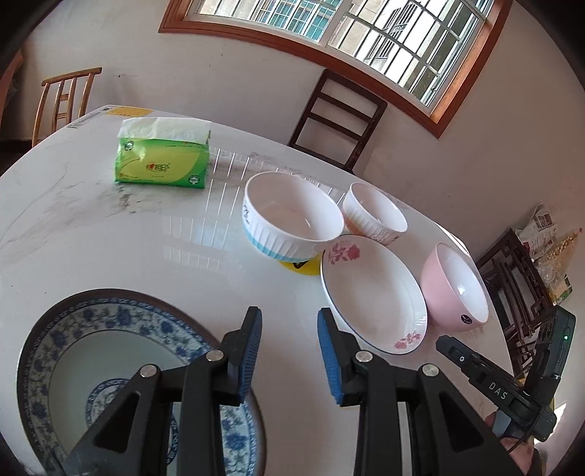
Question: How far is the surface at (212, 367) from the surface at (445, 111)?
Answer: Approx. 138.3 cm

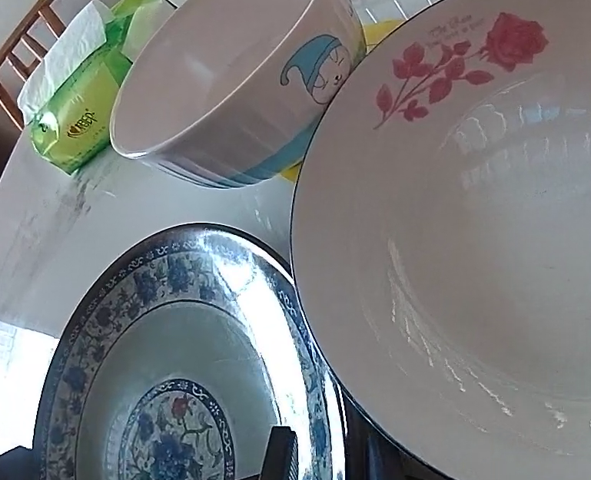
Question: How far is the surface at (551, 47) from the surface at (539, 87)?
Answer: Approx. 1.7 cm

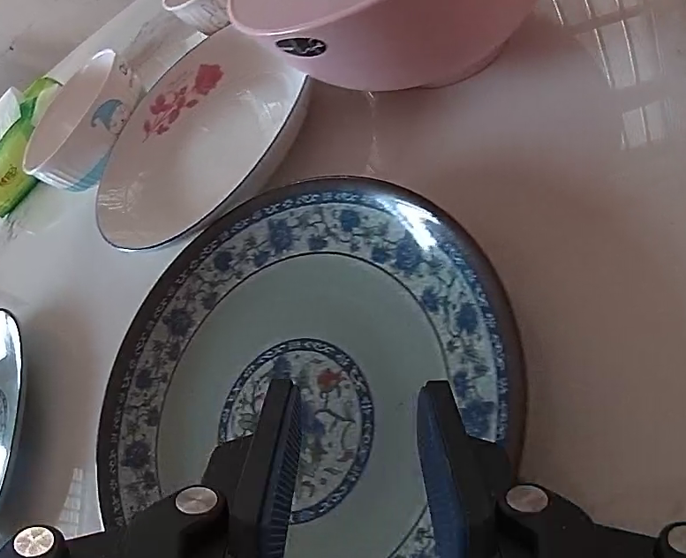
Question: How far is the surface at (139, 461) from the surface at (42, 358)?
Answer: Approx. 17.1 cm

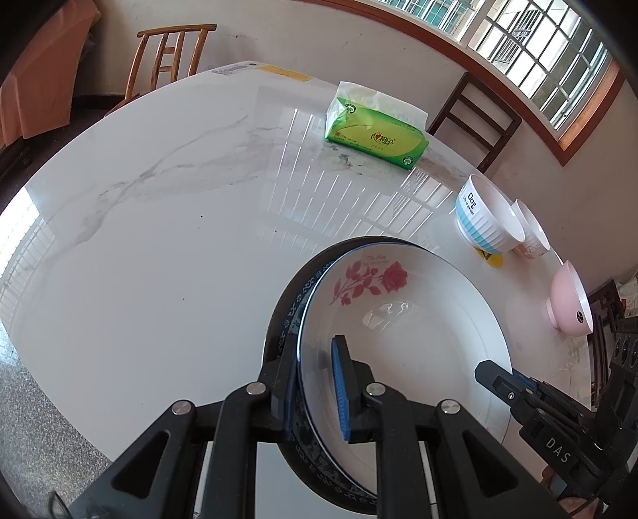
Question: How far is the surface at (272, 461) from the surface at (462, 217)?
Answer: Approx. 32.1 cm

